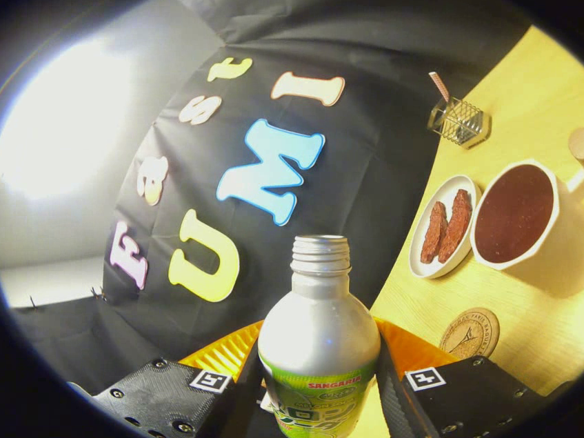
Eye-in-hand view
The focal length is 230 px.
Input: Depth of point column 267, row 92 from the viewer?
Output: 75.8 cm
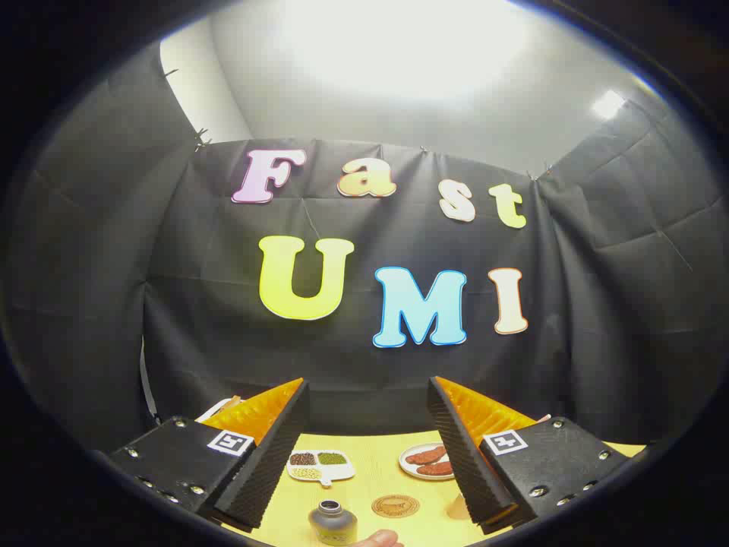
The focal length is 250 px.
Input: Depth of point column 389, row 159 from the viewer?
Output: 98.3 cm
